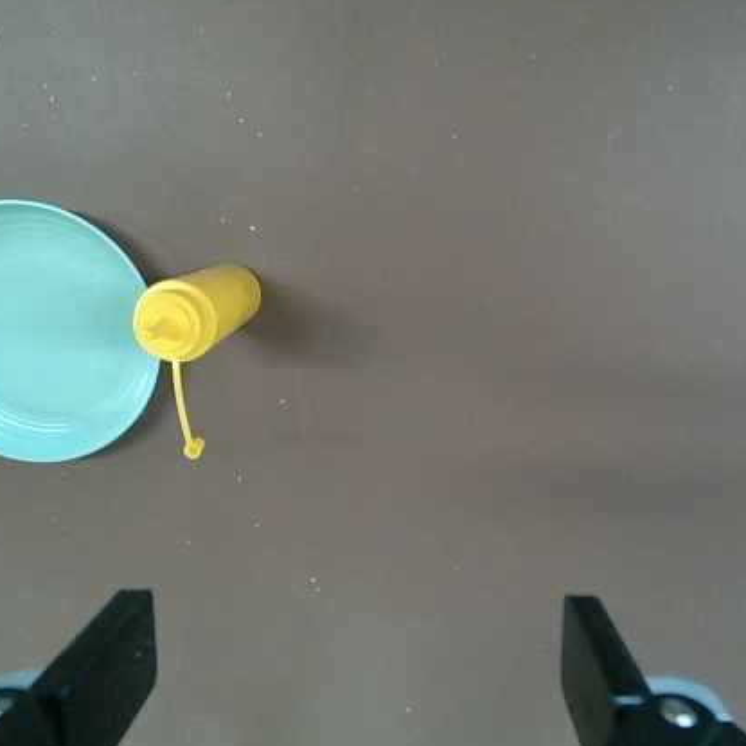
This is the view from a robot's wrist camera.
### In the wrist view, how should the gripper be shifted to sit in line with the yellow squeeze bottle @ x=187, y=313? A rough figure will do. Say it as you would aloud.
four inches left and two inches up

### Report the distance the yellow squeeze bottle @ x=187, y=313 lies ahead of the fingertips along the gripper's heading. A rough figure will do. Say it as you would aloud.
nine inches

